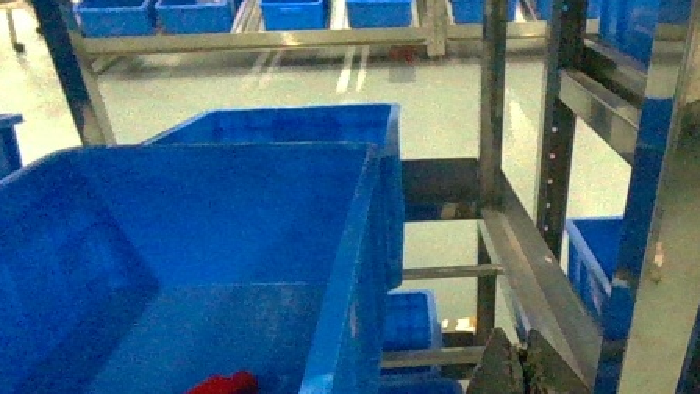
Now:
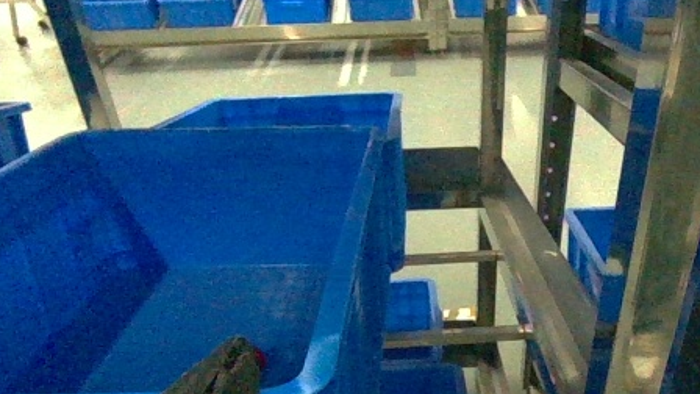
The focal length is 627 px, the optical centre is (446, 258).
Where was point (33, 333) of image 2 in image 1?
[19, 358]
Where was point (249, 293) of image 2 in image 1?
[243, 312]
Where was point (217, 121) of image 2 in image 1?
[213, 133]
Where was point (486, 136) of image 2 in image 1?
[485, 148]
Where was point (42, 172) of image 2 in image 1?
[29, 191]
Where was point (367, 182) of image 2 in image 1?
[363, 203]
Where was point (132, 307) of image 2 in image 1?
[122, 328]
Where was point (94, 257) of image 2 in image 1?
[84, 276]
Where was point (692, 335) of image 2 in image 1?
out of view
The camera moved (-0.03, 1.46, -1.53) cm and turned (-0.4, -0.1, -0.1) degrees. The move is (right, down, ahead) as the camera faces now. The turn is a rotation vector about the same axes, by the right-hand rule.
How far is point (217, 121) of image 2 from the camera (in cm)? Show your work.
Same point in image 1: (213, 133)
Lens distortion: small
Corrected for the turn = (213, 133) rotated by (0.4, 0.1, 0.1) degrees = (214, 128)
Disparity in y = 128 − 121 = 7 px, too small to triangulate
Depth by eye ≈ 104.1 cm
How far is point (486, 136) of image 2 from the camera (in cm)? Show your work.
Same point in image 1: (485, 148)
Lens distortion: small
Corrected for the turn = (485, 148) rotated by (0.4, 0.1, 0.1) degrees = (486, 144)
Disparity in y = 144 − 136 = 8 px, too small to triangulate
Depth by eye ≈ 108.1 cm
